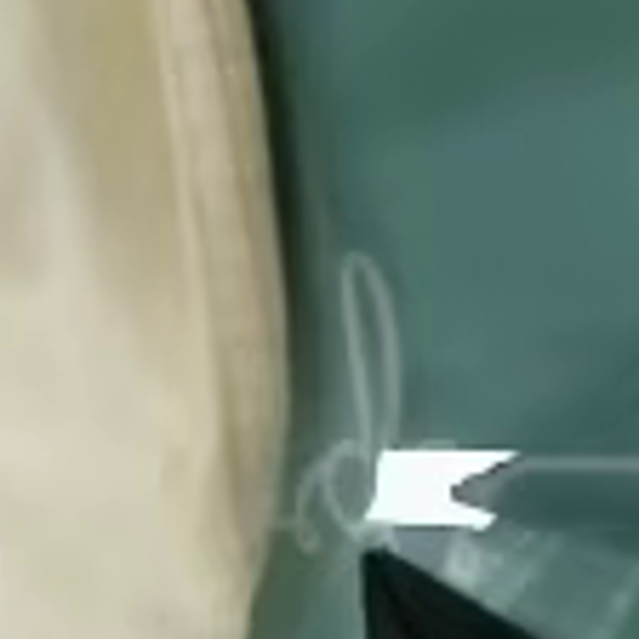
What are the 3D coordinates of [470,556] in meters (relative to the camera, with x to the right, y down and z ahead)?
(0.020, 0.032, 0.182)

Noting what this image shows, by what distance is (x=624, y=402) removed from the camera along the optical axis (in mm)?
150

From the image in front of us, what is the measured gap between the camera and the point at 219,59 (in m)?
0.158

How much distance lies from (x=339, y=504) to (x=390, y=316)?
0.041 meters

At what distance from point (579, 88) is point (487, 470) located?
0.057 meters

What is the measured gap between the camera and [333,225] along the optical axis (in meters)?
0.165

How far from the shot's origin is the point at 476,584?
18.5cm

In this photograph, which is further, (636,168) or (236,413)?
(236,413)

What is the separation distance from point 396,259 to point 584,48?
0.040m

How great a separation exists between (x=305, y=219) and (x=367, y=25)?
32mm

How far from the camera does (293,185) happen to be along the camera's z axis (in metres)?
0.166

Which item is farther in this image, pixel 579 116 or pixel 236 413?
pixel 236 413

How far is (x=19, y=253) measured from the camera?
21.3cm

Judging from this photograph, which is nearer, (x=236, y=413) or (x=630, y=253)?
(x=630, y=253)

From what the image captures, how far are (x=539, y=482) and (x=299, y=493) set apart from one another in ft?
0.157

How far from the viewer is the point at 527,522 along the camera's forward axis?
0.561 feet

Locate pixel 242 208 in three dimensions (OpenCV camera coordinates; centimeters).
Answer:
(-1.0, -1.4, 17.0)

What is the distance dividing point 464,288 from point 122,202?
0.056 m

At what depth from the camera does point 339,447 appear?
189 millimetres

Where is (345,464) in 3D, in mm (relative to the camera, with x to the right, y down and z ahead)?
(4, 21, 190)

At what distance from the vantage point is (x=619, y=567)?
16.4 centimetres
